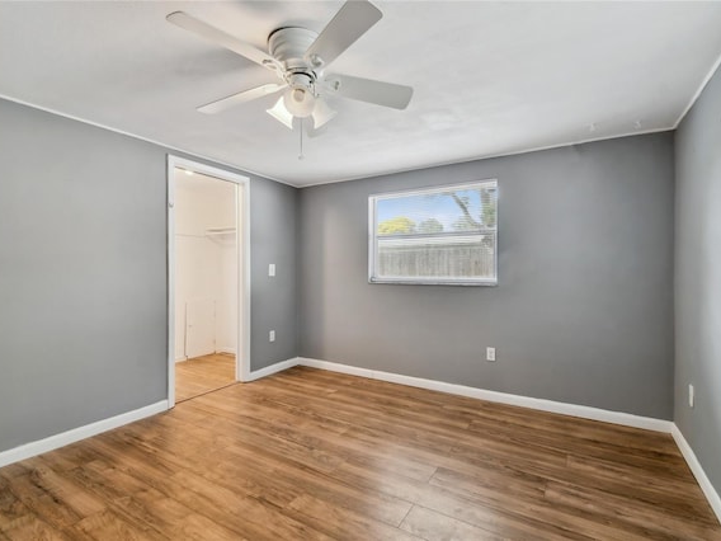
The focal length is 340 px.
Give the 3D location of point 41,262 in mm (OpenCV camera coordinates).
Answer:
(-2122, -54, 2345)

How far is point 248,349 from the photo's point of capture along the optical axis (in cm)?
377

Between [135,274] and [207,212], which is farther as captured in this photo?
[207,212]

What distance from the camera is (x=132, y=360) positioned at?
9.23ft

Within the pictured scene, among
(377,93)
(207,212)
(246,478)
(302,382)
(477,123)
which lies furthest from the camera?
(207,212)

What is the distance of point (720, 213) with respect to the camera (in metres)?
1.70

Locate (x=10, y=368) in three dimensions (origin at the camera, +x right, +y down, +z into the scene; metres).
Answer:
(-2.19, 0.62, 2.21)

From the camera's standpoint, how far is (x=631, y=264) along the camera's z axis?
2637 millimetres

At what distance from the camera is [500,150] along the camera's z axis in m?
3.04

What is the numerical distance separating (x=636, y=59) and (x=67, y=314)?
3.76m

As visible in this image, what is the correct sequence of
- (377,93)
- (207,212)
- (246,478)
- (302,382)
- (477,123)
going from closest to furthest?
1. (377,93)
2. (246,478)
3. (477,123)
4. (302,382)
5. (207,212)

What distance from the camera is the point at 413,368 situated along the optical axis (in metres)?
3.64

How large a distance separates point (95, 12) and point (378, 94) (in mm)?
1196

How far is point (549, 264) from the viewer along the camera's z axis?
2947 millimetres

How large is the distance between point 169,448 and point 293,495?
3.50 ft

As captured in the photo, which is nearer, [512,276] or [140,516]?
[140,516]

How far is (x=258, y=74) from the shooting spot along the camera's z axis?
1.91m

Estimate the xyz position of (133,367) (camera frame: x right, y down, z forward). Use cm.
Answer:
(-182, 78, 282)

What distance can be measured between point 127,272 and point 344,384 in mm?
2261

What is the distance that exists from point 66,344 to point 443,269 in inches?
123

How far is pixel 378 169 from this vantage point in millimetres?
3675

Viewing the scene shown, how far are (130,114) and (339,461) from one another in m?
2.73
